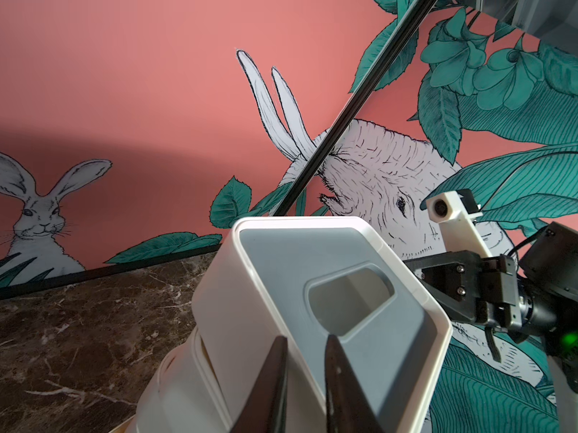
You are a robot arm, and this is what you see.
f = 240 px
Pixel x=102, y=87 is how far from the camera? Approximately 0.391m.
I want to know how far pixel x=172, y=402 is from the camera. Roughly 0.159m from the viewpoint.
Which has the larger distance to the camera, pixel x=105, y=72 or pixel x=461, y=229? Pixel x=105, y=72, it's more distant.
